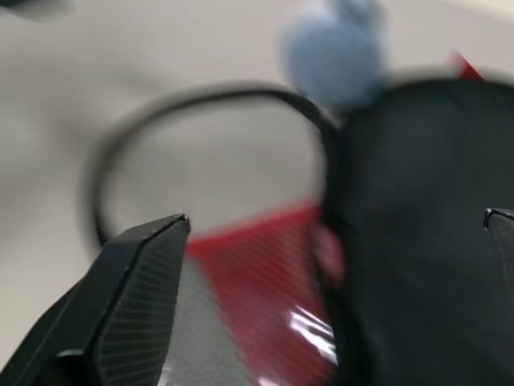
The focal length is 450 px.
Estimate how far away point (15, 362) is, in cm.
5.8
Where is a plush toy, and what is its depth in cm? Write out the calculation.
Position in the image: (339, 51)
Edge pixels: (282, 53), (382, 48)
Size in pixels = sqrt((382 - 282)^2 + (53 - 48)^2) = 100 px
Real size: about 7.0 cm
Distance = focal length * real size / size in pixels = 450 * 7.0 / 100 = 31.5 cm
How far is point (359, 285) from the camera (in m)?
0.241
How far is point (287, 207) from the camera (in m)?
0.284
